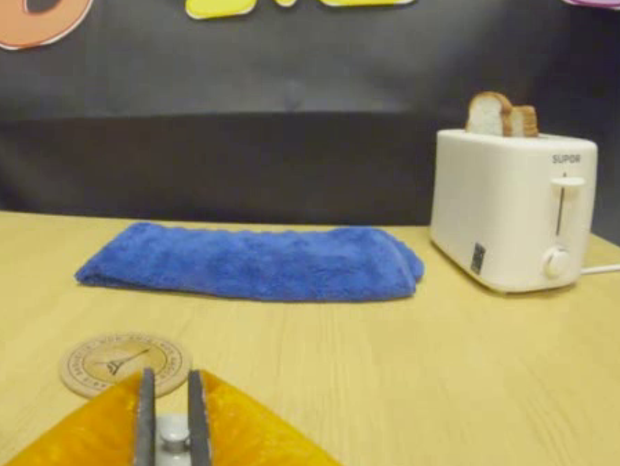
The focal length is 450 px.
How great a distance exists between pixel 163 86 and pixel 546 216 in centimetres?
55.5

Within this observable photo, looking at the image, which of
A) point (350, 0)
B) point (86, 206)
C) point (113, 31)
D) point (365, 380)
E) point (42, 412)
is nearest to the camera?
point (42, 412)

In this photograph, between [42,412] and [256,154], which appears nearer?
[42,412]

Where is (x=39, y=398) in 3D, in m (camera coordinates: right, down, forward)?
(-0.156, 0.124, 0.221)

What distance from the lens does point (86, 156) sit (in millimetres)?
655

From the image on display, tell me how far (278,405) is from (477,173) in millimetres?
325

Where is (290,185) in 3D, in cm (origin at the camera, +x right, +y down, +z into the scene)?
(-2.7, -7.6, 63.8)

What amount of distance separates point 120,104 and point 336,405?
0.594m

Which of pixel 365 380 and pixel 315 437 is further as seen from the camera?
pixel 365 380

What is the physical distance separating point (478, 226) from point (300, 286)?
19.7 cm

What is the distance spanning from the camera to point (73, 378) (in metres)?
0.245

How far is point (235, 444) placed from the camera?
10.6cm

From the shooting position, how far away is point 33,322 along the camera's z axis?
0.313 metres

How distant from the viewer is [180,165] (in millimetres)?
642

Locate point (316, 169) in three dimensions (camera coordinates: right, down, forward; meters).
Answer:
(0.011, -0.100, 0.624)

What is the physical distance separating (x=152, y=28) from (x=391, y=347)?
0.613 meters

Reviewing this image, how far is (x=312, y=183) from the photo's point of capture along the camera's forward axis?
2.075ft

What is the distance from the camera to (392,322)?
0.369 m

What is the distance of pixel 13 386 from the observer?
22.5 cm

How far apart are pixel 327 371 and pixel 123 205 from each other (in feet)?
1.702

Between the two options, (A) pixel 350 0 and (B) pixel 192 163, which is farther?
(B) pixel 192 163

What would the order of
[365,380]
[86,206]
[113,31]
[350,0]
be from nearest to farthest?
[365,380], [350,0], [113,31], [86,206]

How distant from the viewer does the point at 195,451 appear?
10.0 centimetres
